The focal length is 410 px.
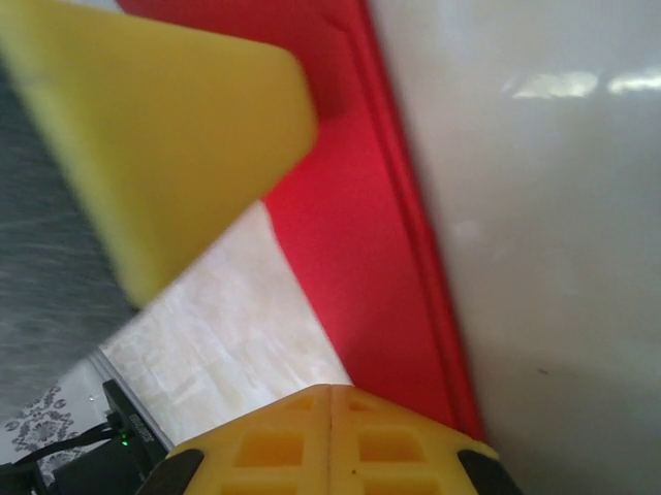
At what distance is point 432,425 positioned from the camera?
2.77 inches

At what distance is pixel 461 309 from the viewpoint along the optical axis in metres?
0.069

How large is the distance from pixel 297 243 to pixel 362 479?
0.052m

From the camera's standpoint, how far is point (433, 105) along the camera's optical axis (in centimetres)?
6.2

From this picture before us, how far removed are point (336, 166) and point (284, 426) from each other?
4.8 cm

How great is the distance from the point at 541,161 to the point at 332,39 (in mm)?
40

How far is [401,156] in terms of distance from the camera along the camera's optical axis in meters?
0.067

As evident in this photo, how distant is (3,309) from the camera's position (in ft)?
0.120

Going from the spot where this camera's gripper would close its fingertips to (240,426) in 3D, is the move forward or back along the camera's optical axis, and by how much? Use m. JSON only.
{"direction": "back", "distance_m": 0.023}

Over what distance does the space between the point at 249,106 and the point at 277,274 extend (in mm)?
60

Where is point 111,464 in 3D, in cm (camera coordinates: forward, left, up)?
(31.3, 17.2, -16.6)

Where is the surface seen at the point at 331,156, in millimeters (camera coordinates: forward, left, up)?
(77, 0, 18)

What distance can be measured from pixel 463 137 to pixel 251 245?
72 mm

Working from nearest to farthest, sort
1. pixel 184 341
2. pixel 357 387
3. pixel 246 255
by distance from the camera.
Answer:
pixel 357 387 → pixel 246 255 → pixel 184 341

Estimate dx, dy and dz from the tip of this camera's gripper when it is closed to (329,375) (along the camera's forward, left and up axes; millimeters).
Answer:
(12, 1, 3)

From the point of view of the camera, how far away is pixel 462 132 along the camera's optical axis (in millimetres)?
60

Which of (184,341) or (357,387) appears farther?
(184,341)

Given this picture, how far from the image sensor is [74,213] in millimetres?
36

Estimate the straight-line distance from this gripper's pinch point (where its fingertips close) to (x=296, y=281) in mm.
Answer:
30

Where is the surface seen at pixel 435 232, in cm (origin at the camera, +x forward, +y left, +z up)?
(6.9, -1.8, 0.3)

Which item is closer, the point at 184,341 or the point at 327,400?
the point at 327,400

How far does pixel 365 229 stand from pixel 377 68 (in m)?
0.028

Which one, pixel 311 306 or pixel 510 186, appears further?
pixel 311 306

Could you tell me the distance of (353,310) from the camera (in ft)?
0.282

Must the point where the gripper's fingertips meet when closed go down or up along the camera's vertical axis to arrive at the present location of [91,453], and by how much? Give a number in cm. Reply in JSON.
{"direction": "down", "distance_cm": 12.4}

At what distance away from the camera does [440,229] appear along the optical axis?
0.223ft

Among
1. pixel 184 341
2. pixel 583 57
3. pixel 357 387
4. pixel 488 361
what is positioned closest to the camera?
pixel 583 57
